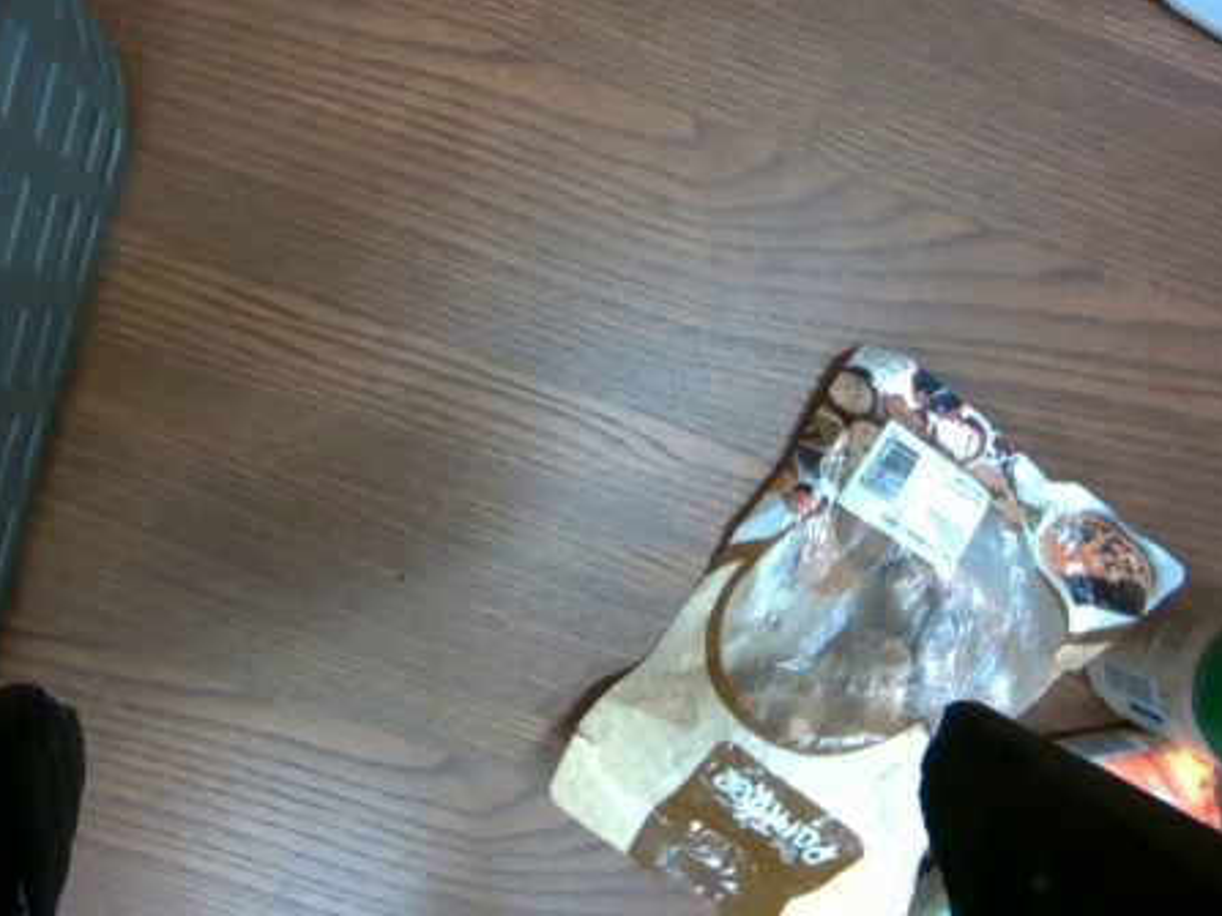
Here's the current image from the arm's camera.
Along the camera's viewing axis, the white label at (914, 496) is three hundred forty-six millimetres out.
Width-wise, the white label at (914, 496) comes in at fifty millimetres.
